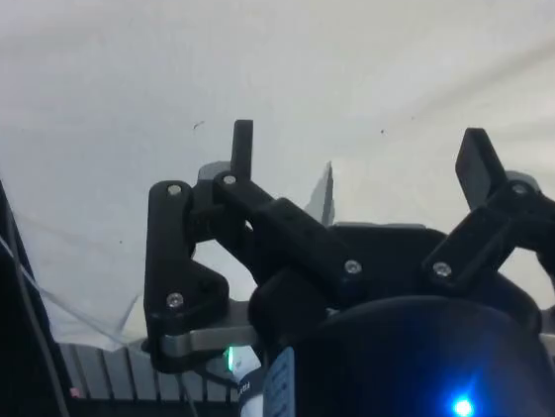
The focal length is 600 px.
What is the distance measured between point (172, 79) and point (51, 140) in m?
0.159

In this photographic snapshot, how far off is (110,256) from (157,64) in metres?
0.302

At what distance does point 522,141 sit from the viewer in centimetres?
65.1

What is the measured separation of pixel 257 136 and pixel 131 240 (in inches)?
9.29

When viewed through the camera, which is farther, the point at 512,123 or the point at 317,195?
the point at 317,195

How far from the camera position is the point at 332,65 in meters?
0.590

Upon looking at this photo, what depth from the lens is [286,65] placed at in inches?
23.27

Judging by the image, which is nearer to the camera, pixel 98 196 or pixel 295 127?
pixel 295 127

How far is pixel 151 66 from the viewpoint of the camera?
59.3cm

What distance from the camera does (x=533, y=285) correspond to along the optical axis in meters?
0.819

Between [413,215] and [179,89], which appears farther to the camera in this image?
[413,215]

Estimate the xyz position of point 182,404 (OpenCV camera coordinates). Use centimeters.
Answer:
(-16.8, 34.7, 106.4)

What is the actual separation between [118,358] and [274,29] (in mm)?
630

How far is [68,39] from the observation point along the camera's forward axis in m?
0.574

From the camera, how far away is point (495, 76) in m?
0.597

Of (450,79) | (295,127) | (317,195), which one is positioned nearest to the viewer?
(450,79)

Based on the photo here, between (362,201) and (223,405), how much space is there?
53.1 centimetres

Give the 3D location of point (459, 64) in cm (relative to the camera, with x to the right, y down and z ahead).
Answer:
(17.6, -13.9, 58.8)

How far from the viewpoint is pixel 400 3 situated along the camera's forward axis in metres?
0.546

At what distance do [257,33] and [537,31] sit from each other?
25.9 cm

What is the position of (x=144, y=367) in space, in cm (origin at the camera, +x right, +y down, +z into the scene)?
(-21.8, 26.3, 99.2)

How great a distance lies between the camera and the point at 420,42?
572mm

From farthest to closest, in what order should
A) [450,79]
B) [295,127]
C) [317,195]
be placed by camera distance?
[317,195] → [295,127] → [450,79]
